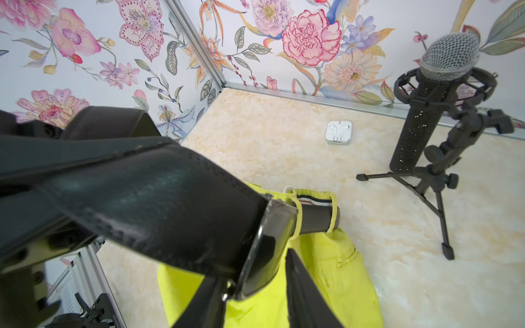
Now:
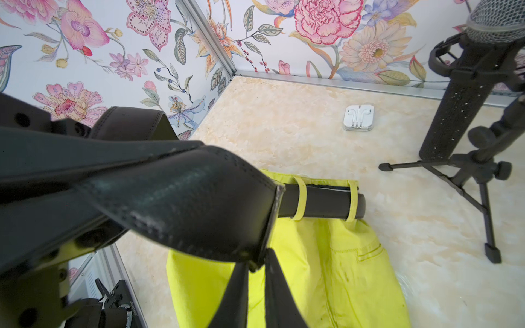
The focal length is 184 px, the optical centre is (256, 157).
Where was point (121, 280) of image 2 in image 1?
[102, 293]
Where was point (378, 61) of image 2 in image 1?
[355, 83]
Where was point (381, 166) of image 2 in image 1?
[358, 177]
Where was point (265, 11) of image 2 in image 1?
[255, 32]
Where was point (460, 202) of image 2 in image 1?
[423, 208]
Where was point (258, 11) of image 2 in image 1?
[249, 31]
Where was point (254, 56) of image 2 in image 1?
[243, 71]
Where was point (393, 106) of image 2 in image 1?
[368, 123]
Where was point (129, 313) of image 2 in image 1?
[111, 327]
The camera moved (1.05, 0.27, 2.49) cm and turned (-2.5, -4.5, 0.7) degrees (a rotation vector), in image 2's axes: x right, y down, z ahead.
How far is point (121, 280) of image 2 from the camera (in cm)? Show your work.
Same point in image 1: (102, 293)
Lens distortion: small, but non-square pixels can throw off triangulation
Depth by eye ~ 50.5 cm
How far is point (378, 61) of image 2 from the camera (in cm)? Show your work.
Same point in image 1: (355, 83)
Lens distortion: small, but non-square pixels can throw off triangulation
Depth by eye ~ 41.2 cm
